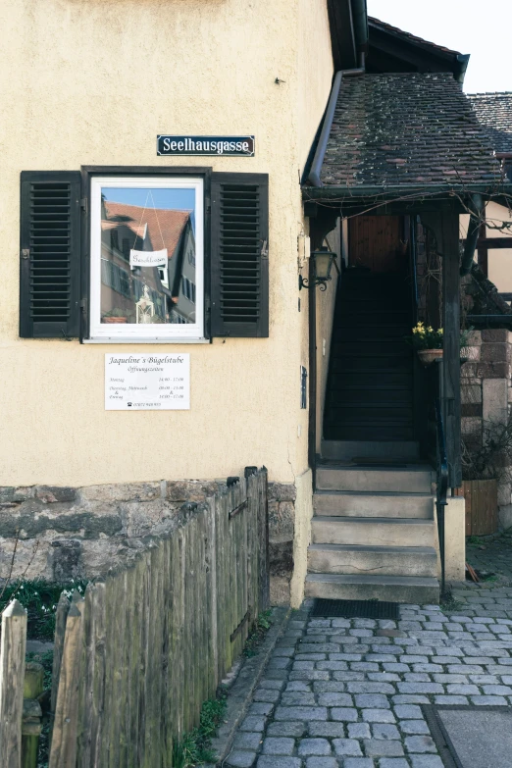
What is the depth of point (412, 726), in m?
4.676
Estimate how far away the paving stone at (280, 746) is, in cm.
441.4
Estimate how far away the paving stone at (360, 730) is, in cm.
462.1
